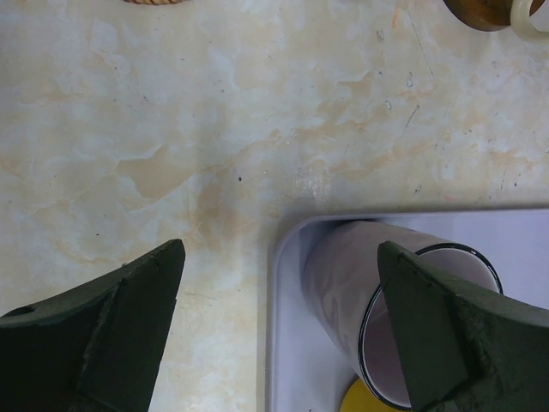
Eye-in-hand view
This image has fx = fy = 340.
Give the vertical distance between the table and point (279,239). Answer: about 0.0 cm
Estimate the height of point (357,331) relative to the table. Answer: about 8.6 cm
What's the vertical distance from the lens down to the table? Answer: about 21.5 cm
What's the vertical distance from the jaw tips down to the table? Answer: about 7.7 cm
